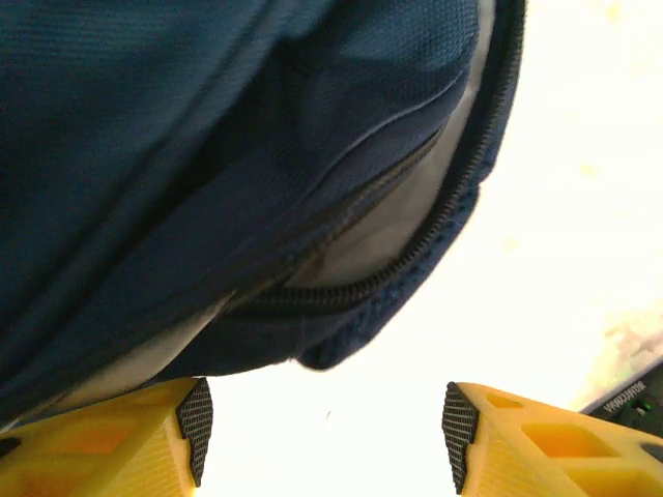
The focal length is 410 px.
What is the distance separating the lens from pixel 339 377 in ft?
0.639

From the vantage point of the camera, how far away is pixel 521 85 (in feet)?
0.657

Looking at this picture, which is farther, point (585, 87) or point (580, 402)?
point (580, 402)

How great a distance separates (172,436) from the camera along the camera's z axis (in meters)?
0.073

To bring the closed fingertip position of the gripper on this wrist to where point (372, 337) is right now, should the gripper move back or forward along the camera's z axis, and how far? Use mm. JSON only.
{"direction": "forward", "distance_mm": 100}

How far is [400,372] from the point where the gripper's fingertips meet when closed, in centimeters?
12.6

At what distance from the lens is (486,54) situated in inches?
7.46

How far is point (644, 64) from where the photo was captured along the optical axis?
23.4 cm

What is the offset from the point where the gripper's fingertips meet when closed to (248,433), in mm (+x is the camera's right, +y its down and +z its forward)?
(-35, 47, 88)

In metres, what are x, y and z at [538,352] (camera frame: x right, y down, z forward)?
(0.134, 0.063, 0.255)

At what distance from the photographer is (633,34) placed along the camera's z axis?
0.225 m

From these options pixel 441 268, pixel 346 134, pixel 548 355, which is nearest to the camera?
pixel 346 134

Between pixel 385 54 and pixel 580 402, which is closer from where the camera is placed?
pixel 385 54

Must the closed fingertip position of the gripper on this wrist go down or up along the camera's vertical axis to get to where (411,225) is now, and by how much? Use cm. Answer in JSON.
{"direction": "up", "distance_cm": 4.7}

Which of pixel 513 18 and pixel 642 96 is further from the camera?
pixel 642 96

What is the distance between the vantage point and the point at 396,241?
0.623 feet

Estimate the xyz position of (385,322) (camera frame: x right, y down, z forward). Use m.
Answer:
(0.029, 0.034, 0.196)

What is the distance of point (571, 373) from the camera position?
0.904 ft

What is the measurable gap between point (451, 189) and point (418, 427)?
13.1 centimetres

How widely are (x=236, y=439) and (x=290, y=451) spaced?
0.096ft

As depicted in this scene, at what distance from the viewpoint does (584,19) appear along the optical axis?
0.681ft

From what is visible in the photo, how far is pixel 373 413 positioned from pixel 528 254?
0.408 feet

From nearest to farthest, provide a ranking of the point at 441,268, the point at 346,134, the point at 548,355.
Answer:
the point at 346,134 < the point at 441,268 < the point at 548,355

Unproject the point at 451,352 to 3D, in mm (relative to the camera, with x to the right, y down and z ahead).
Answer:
(69, 55, 222)

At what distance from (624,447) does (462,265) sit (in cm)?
15.3

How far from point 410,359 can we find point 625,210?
17.6cm

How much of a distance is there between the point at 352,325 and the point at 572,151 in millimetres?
160
